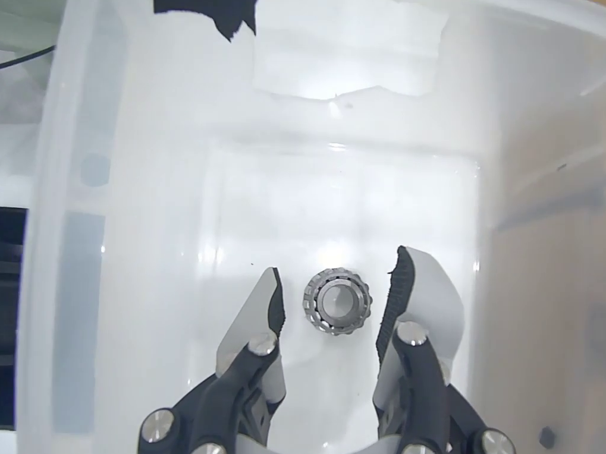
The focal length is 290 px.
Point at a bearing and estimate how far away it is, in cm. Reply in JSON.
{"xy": [336, 304], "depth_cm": 15.6}
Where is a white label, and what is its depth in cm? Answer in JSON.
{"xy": [348, 46], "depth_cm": 10.3}
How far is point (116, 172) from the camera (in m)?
0.156
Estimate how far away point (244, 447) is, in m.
0.060
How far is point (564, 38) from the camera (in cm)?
8.9
